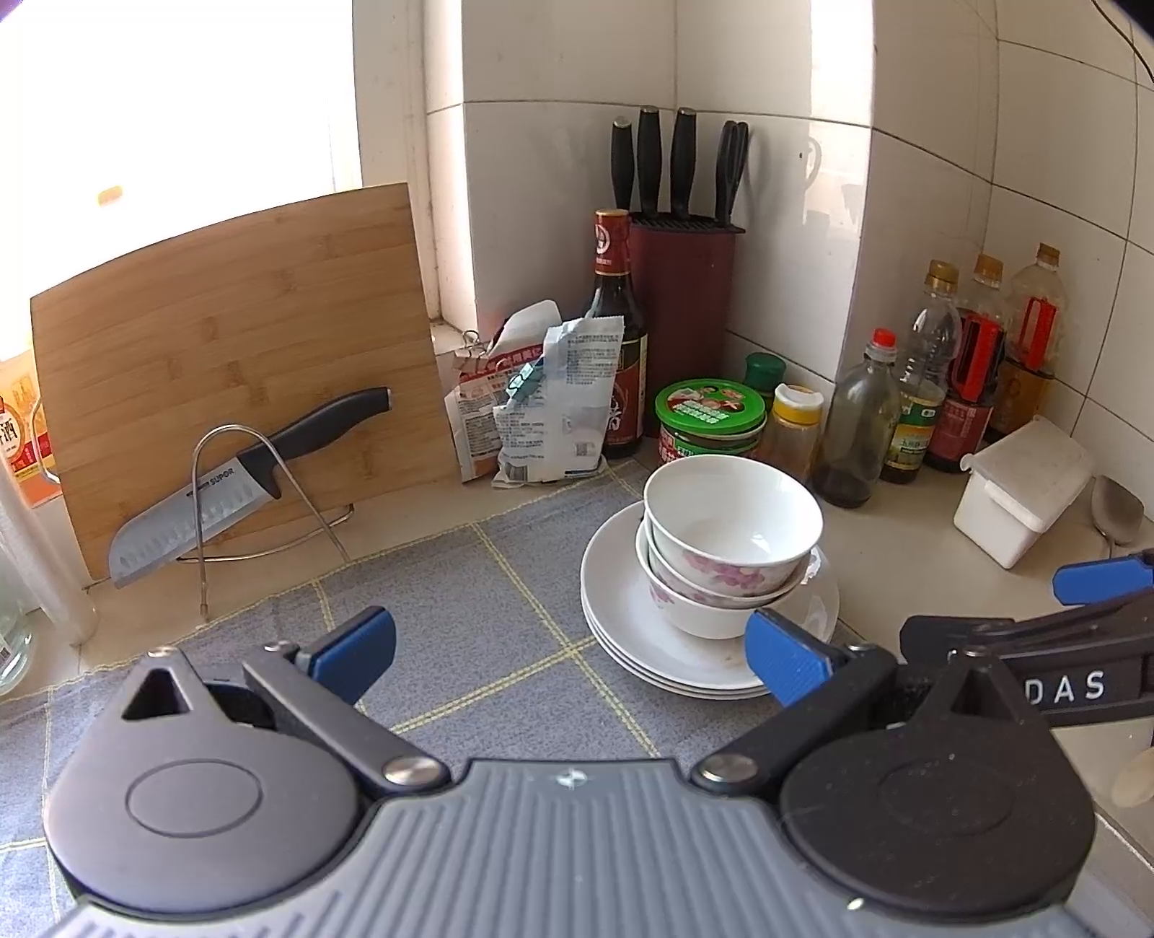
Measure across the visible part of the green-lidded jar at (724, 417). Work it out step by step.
Real size ≈ 9.6 cm
Edge pixels: (659, 422), (765, 414)
Apparent size = √((765 − 659)² + (422 − 414)²) = 106 px
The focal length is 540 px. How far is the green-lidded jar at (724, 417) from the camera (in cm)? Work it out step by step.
Distance from the camera = focal length × real size / apparent size = 540 × 9.6 / 106 = 48.9 cm
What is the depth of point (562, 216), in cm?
50.5
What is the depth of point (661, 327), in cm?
51.1
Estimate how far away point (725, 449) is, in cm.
46.3
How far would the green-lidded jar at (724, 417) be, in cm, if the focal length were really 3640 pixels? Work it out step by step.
Distance from the camera = focal length × real size / apparent size = 3640 × 9.6 / 106 = 329.7 cm
